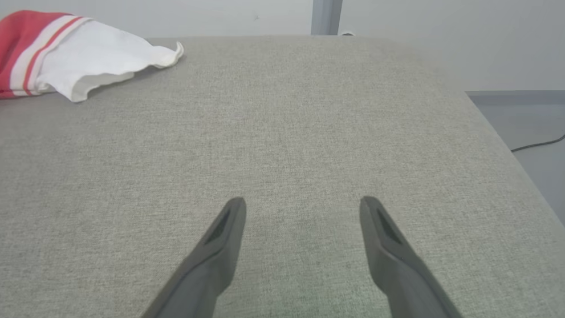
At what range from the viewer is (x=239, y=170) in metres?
0.214

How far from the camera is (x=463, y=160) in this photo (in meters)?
0.236

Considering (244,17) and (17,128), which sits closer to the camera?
(17,128)

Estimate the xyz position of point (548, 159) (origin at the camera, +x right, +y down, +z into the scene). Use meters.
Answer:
(0.770, 0.000, 0.760)

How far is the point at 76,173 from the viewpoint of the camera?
206 mm

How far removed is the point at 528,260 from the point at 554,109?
1.050 m

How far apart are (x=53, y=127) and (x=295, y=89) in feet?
0.698

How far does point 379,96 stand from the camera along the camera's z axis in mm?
283

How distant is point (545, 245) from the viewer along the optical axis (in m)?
0.189

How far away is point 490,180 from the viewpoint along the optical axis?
0.738 ft

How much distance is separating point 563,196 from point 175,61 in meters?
0.962

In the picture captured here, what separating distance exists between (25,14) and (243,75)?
0.734 feet

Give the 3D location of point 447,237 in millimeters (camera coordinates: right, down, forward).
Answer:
(115, 54, 190)

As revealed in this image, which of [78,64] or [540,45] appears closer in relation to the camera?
[78,64]

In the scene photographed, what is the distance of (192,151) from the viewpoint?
224 mm

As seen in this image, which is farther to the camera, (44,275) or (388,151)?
(388,151)

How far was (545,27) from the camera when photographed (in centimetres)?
62.2

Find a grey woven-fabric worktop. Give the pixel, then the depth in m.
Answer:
(296, 123), 0.251 m
